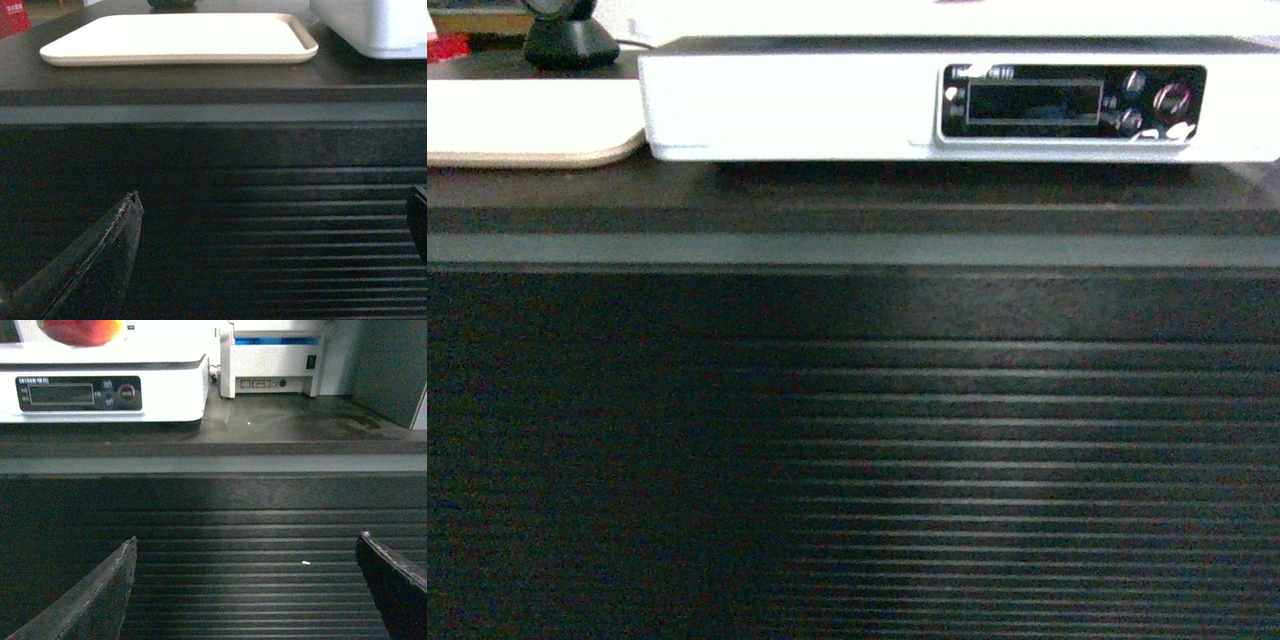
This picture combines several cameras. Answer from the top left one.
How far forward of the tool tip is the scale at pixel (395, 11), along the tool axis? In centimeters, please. about 22.7 centimeters
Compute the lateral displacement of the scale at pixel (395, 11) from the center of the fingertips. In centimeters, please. right by 12.9 centimeters
